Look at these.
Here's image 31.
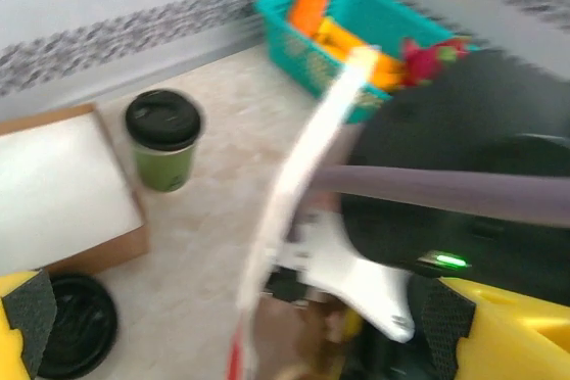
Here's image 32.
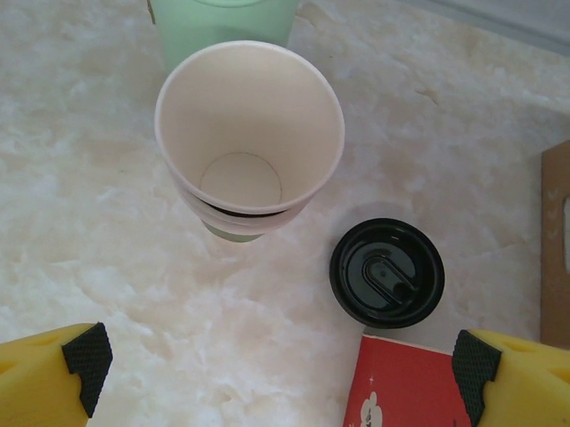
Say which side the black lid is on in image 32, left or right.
right

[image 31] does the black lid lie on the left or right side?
left

